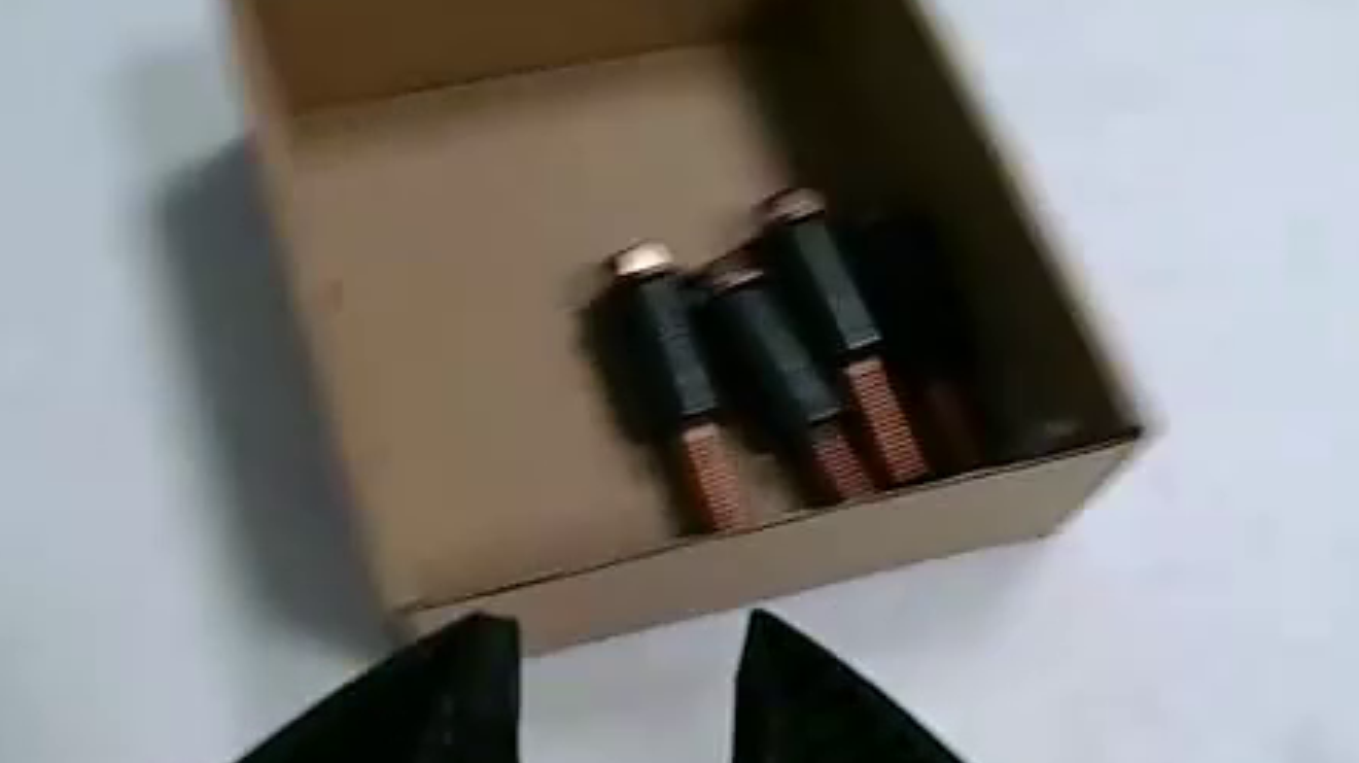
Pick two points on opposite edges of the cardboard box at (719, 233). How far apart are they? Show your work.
Real size ≈ 15.4 cm
Edge pixels: (306, 329), (1008, 167)
Size in pixels = √((1008 - 306)² + (329 - 167)²) = 720 px
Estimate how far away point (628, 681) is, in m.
0.298
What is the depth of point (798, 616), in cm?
30.7
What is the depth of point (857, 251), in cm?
32.6
